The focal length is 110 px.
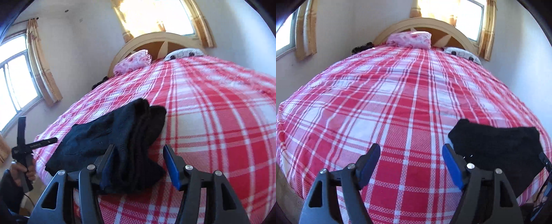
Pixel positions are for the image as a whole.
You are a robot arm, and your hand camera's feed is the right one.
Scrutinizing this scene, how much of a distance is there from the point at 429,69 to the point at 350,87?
34.0 cm

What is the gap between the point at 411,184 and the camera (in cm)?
12.3

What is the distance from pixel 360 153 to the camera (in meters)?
0.14

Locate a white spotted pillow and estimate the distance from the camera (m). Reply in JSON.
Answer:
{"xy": [462, 53], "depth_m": 1.135}

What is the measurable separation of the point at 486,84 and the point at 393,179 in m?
0.66

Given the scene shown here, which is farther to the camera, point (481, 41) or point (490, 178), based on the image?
point (481, 41)

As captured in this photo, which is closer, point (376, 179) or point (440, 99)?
point (376, 179)

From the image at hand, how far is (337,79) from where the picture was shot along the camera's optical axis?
12.10 inches

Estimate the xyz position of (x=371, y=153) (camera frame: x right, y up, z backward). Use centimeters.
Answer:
(-3.6, -3.3, -8.8)

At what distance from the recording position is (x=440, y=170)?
140 millimetres

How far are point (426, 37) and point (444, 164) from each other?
1.36 m

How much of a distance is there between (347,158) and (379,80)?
0.26m

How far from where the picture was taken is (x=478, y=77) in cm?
54.8

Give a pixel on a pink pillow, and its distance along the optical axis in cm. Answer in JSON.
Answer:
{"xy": [409, 39], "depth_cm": 99.7}

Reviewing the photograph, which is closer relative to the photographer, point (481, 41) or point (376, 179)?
point (376, 179)

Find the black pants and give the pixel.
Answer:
(498, 146)

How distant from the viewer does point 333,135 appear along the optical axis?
0.15m

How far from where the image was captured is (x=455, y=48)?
1159mm

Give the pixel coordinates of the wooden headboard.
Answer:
(422, 25)

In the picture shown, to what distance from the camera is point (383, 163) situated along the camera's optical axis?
0.454 feet

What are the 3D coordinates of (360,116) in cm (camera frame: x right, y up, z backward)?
(-10.1, 0.3, -19.5)
